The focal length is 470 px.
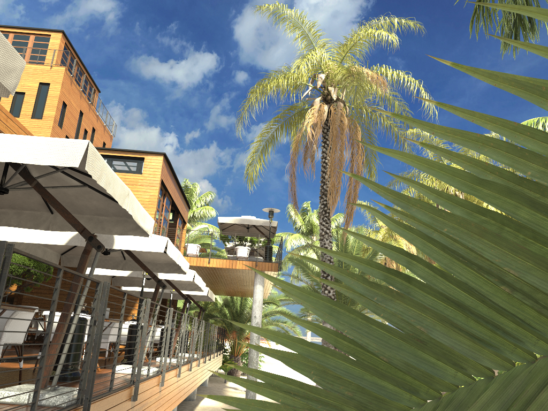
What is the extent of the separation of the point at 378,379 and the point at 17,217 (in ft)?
19.7

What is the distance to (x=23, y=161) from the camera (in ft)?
10.8

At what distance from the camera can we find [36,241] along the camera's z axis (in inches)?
255

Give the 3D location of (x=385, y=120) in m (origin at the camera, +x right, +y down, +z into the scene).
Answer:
(3.76, -2.57, 16.00)

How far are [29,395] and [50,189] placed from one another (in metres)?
2.28

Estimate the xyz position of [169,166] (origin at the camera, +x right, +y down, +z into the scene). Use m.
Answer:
(-4.20, -1.22, 19.15)

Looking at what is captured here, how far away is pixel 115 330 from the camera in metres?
7.99

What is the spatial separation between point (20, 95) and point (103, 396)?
27326mm

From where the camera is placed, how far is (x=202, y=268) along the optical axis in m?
17.5

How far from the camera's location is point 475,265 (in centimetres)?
40

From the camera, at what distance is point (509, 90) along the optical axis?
370mm

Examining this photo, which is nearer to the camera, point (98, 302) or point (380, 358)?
point (380, 358)

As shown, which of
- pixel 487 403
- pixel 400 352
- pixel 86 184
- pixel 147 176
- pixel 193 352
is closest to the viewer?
pixel 487 403

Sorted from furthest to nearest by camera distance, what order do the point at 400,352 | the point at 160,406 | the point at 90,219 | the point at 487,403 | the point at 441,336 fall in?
the point at 160,406 → the point at 90,219 → the point at 400,352 → the point at 441,336 → the point at 487,403

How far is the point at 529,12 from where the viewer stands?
1.11 ft

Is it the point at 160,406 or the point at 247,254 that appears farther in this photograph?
the point at 247,254

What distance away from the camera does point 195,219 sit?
43640 mm

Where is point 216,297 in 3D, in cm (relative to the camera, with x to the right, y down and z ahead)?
(-369, 647, 3045)

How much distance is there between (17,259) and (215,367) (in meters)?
10.7

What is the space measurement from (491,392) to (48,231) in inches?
276

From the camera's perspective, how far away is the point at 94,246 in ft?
14.1

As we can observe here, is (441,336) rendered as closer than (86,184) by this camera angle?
Yes

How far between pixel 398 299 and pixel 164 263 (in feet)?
28.7
